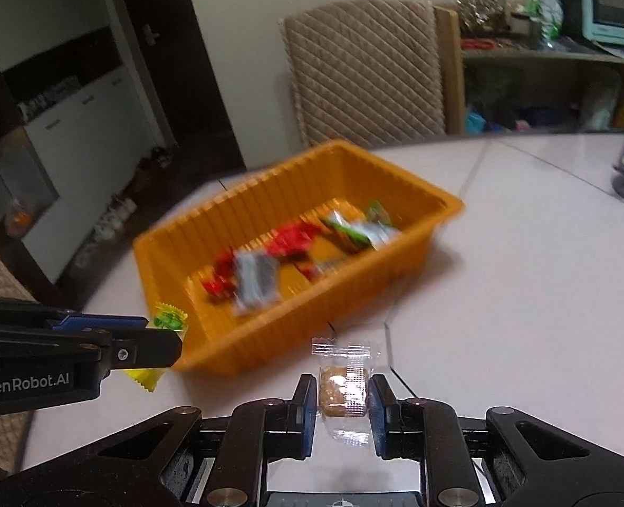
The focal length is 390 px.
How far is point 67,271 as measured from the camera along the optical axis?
1985mm

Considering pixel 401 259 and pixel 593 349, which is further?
pixel 401 259

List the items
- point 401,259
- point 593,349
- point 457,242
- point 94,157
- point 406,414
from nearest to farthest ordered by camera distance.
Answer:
point 406,414, point 593,349, point 401,259, point 457,242, point 94,157

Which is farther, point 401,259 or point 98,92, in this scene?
point 98,92

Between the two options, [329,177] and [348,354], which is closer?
[348,354]

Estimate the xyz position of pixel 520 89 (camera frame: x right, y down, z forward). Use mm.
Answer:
(732, -610, 1189)

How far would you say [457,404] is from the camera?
0.832ft

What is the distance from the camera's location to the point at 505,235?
37.9cm

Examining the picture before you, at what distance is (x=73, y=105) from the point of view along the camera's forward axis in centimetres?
205.7

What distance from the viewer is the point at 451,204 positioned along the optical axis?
32.4 cm

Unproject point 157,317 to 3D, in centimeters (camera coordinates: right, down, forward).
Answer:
(-8.3, 3.3, 19.8)

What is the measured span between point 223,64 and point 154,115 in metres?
1.932

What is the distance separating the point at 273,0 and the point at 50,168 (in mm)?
1616

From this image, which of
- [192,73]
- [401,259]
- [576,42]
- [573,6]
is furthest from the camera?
[192,73]

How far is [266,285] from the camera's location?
367mm

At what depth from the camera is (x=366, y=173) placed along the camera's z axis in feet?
1.405

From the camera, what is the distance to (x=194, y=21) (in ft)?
8.084

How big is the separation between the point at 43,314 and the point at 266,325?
0.151m

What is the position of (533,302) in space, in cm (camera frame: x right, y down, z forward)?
(19.3, 4.0, 30.4)

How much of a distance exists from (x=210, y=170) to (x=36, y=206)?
119.0 cm

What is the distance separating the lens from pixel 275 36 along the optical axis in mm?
1202

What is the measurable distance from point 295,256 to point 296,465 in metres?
0.228

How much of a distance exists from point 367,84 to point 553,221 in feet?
2.730
